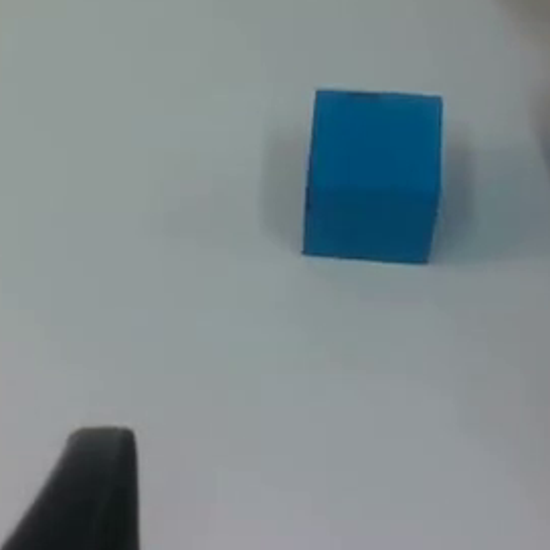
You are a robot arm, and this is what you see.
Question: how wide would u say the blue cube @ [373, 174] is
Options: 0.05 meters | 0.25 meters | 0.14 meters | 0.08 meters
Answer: 0.05 meters

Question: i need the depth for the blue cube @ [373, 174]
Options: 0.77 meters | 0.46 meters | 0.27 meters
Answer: 0.46 meters

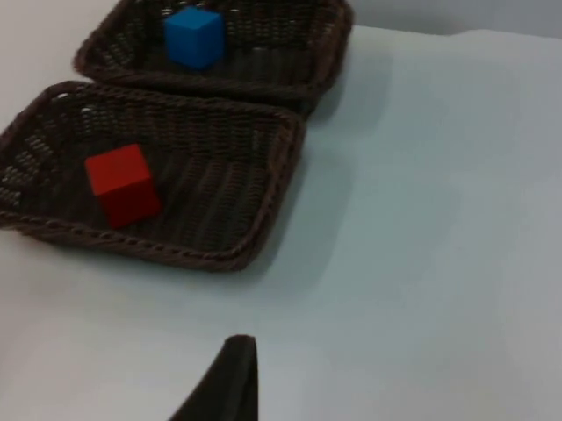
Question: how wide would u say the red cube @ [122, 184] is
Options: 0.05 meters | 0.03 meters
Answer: 0.05 meters

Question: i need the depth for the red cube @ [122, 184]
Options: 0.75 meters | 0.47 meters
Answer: 0.47 meters

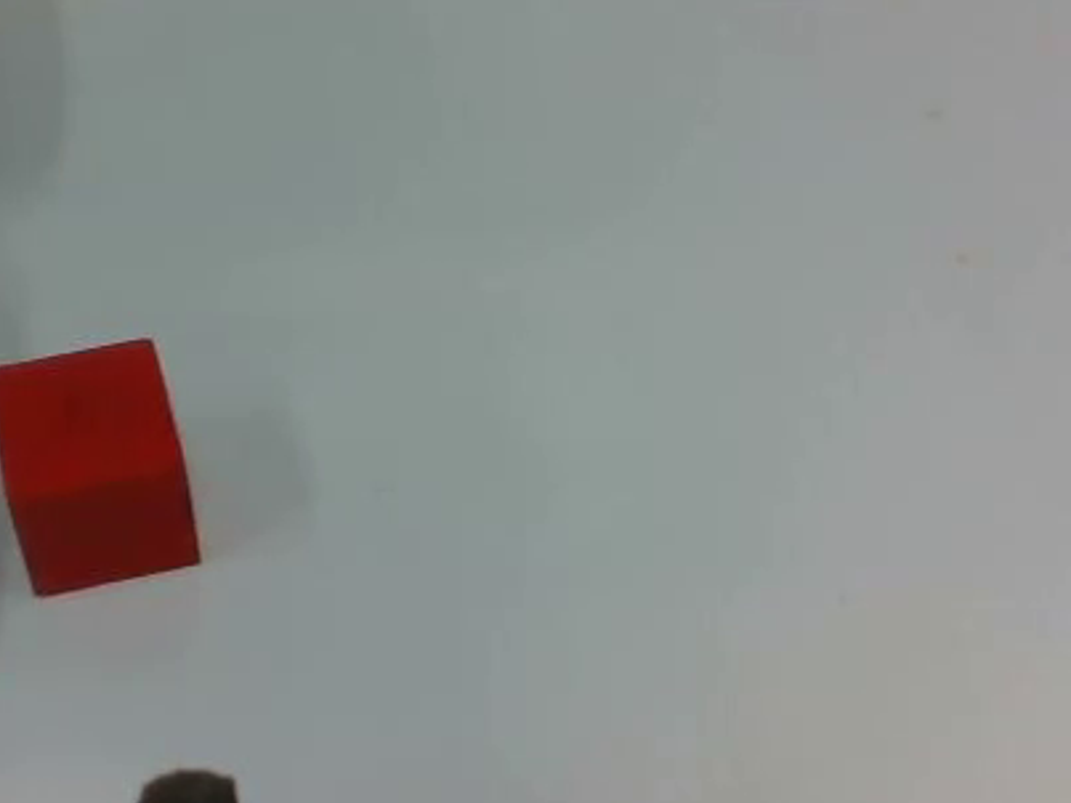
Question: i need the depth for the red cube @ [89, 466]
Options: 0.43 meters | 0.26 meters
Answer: 0.43 meters

